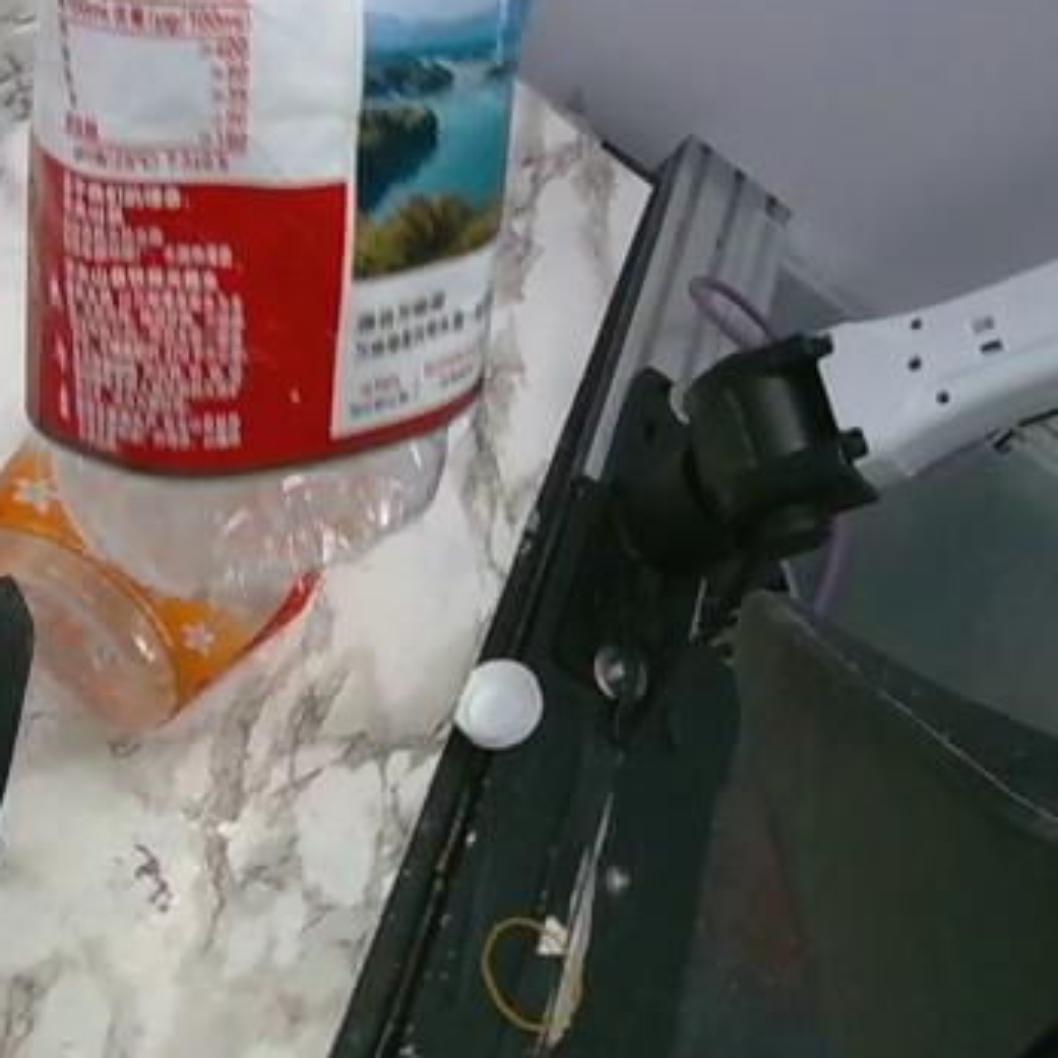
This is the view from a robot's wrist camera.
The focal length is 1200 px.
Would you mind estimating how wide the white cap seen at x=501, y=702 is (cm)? 3.8 cm
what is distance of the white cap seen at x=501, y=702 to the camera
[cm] 54.0 cm
